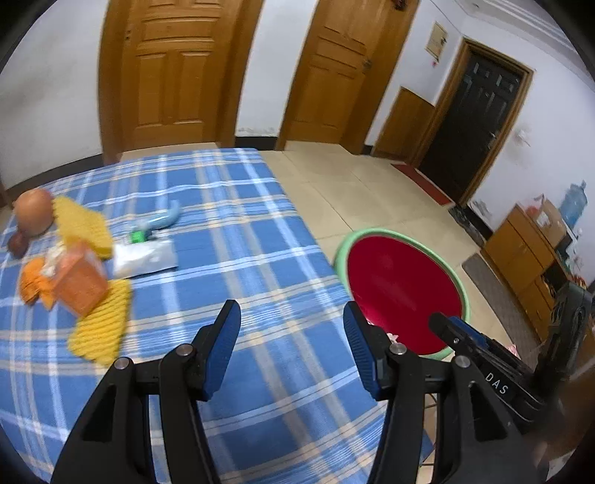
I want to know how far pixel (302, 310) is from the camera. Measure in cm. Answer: Roughly 22.0cm.
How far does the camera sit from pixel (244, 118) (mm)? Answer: 1400mm, roughly.
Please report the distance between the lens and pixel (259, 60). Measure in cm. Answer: 109.6cm or so.
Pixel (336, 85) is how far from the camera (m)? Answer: It's 1.671m away.
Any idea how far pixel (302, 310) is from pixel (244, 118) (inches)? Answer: Just about 61.5in.
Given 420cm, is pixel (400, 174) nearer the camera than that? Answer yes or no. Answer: yes
